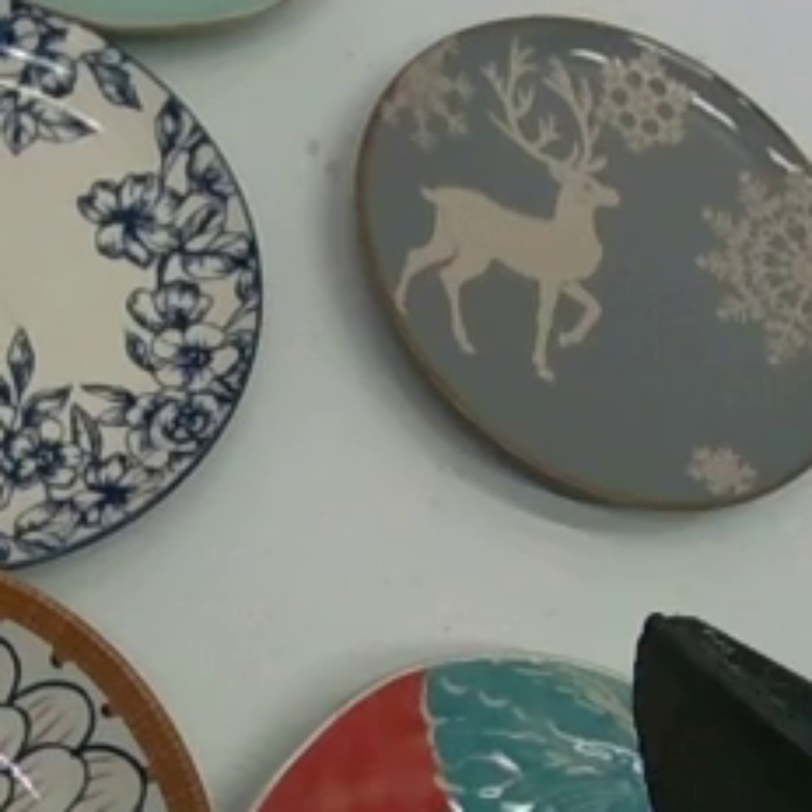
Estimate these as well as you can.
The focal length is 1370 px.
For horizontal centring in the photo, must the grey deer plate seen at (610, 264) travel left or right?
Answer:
left
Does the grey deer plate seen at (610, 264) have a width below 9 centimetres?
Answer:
no
